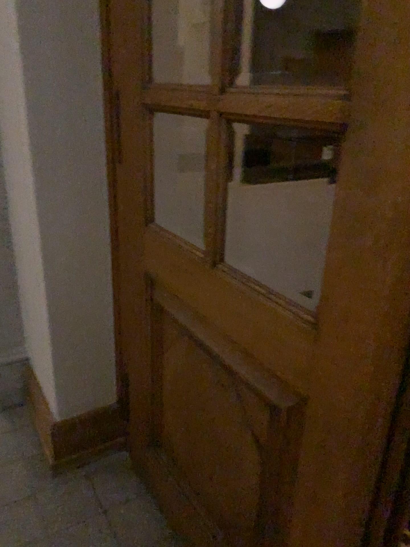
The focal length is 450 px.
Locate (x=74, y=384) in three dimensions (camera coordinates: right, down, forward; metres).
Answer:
(-0.50, 0.45, 1.75)

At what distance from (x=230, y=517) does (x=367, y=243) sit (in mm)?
906

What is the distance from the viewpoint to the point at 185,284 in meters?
1.18

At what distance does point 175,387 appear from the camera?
1.38 m

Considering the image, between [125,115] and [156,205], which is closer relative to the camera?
[125,115]

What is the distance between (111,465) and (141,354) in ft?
1.92

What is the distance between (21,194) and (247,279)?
1.12 m

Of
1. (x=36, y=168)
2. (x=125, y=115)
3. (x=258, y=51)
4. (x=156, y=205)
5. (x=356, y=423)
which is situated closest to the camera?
(x=356, y=423)

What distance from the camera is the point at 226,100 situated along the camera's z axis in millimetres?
908

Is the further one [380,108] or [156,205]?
[156,205]

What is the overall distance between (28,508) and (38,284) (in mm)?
813

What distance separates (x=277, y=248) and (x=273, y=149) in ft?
1.94

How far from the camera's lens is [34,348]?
1.93m

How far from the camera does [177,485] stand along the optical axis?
4.85ft

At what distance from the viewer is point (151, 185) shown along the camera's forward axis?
1.41 meters

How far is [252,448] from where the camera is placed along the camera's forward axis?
1046 mm

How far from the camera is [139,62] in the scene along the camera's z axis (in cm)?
122

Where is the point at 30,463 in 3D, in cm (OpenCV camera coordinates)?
(-71, 80, 183)

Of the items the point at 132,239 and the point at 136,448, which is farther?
the point at 136,448

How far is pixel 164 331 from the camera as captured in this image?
137cm

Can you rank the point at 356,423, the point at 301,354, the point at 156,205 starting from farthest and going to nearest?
the point at 156,205 → the point at 301,354 → the point at 356,423

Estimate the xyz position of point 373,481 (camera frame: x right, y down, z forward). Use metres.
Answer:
(0.28, 0.35, 0.74)

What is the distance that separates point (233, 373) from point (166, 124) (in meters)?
0.97
